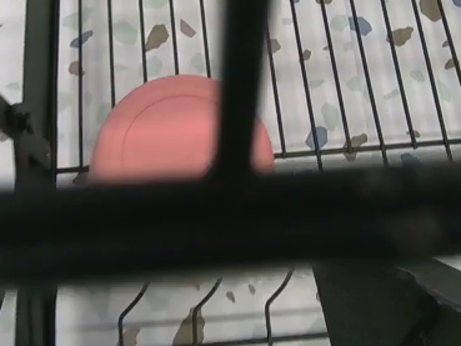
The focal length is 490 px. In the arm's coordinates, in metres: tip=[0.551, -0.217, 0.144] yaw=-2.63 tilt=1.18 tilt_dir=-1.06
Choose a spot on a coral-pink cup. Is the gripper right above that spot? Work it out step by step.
Coral-pink cup: at (151, 135)
Where the gripper would land: (171, 251)
Gap right in the image: about -0.004 m
Gap up in the image: about 0.020 m
Image right, in the arm's axes = (cos(yaw), sin(yaw)) = (cos(-2.63), sin(-2.63)) = (-0.872, -0.490)
Image up, in the arm's axes = (-sin(yaw), cos(yaw)) = (0.490, -0.872)
Move = gap right * image right + gap up * image up = -0.004 * (-0.872, -0.490) + 0.020 * (0.490, -0.872) = (0.013, -0.015) m
Goal = tip + move = (0.551, -0.217) + (0.013, -0.015) = (0.564, -0.232) m
Length of the move = sqrt(0.013^2 + (-0.015)^2) = 0.01985 m
Lined up (within 0.02 m)? 0.01985 < 0.02, so yes
